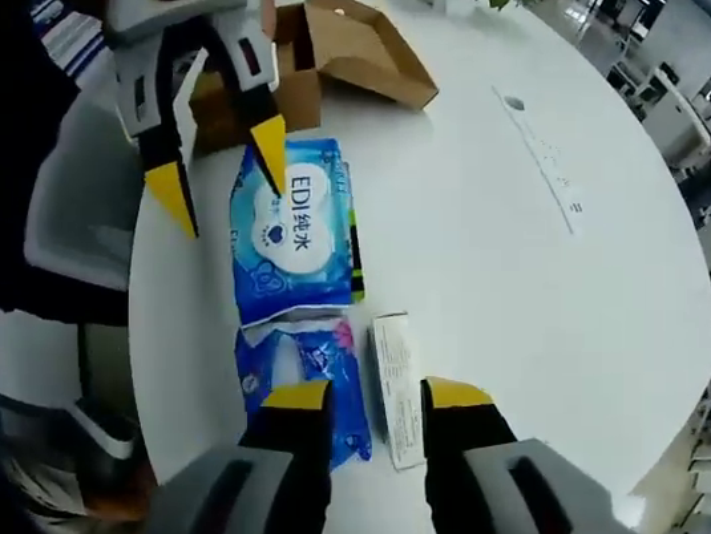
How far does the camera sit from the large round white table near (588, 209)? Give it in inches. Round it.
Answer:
Roughly 12 in.
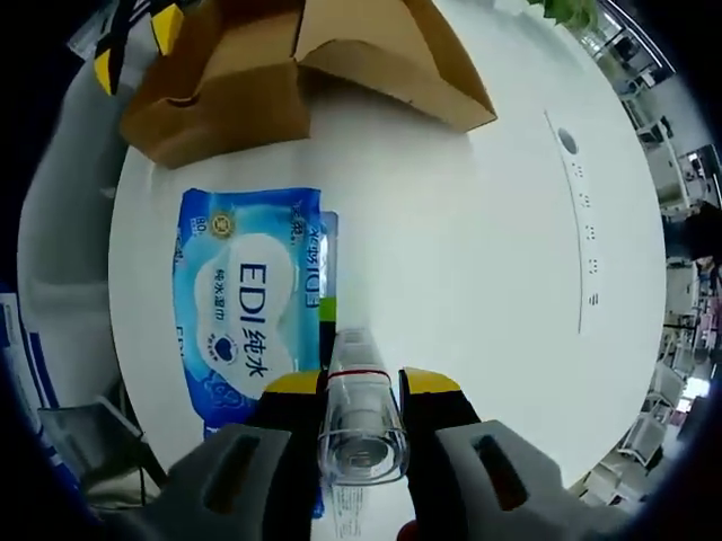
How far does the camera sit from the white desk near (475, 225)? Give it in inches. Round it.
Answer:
Roughly 7 in.
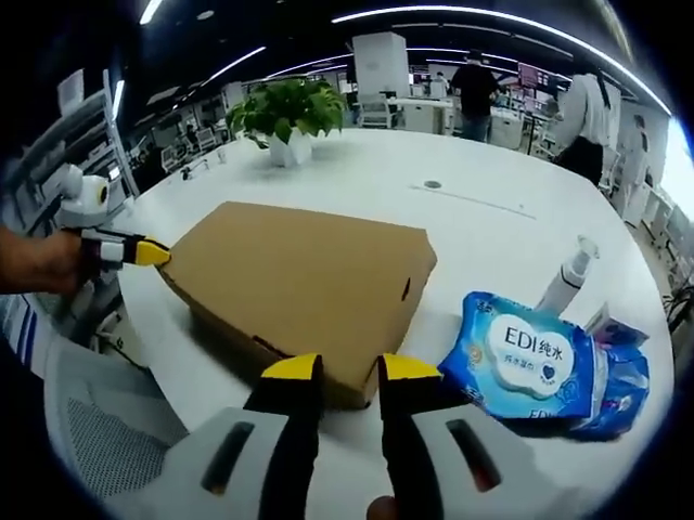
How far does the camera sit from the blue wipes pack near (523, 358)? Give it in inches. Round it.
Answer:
Roughly 6 in.
